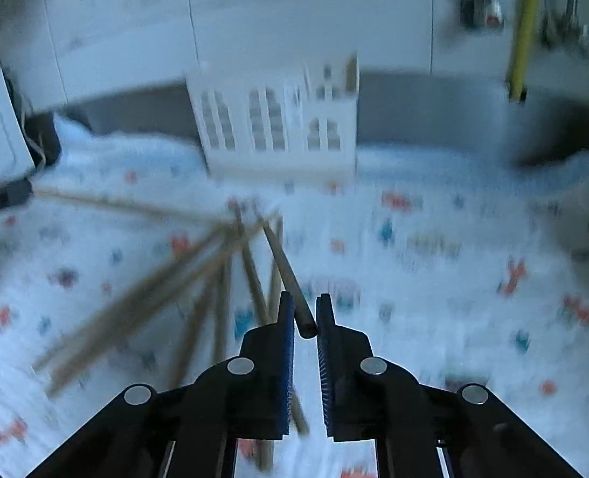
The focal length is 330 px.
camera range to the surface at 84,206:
403 mm
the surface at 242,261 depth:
298 mm
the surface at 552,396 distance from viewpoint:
160 mm
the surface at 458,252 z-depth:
279 mm
